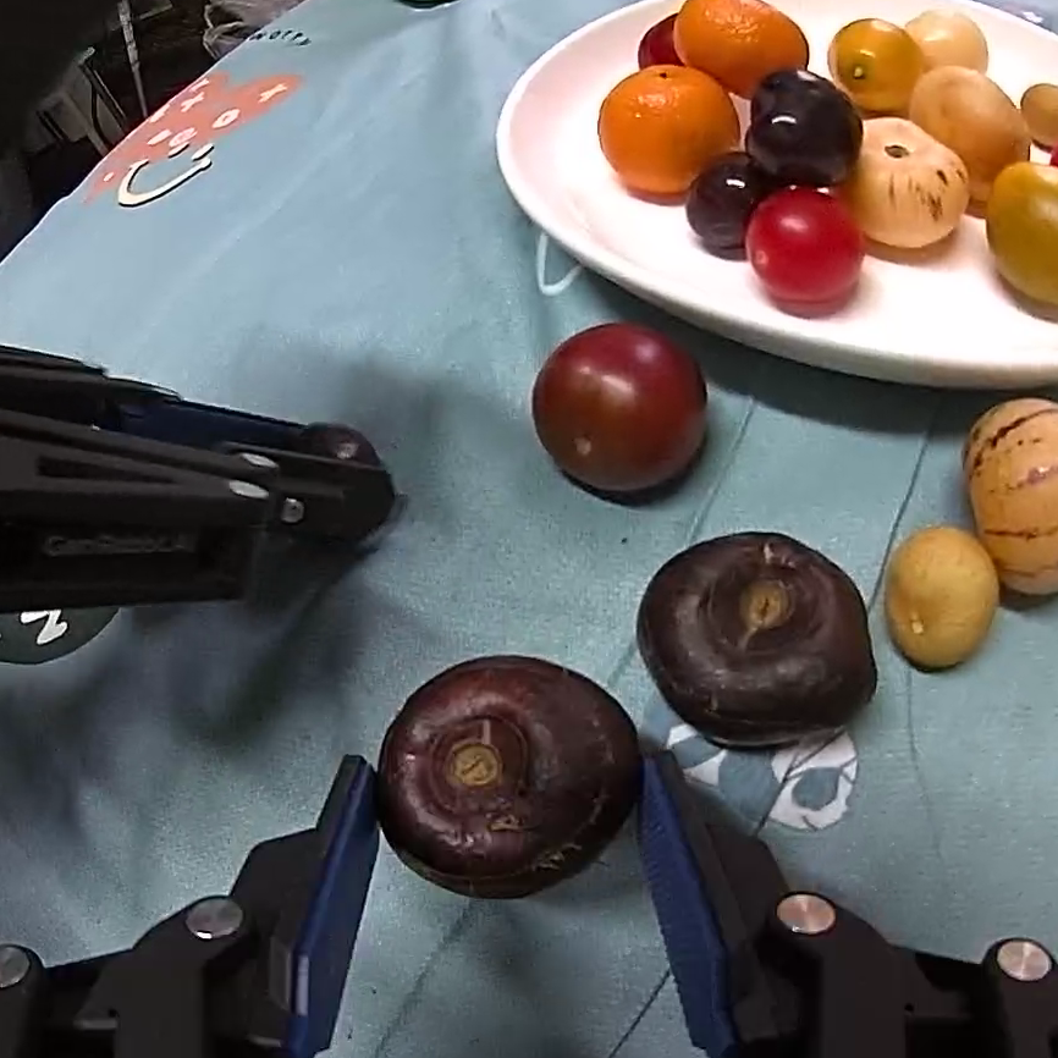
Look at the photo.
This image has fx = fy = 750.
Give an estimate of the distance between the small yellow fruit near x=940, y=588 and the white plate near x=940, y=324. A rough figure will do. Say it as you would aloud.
Three inches.
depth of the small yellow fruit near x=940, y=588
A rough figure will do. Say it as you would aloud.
Five inches.
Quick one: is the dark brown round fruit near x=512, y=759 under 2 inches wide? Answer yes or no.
Yes.
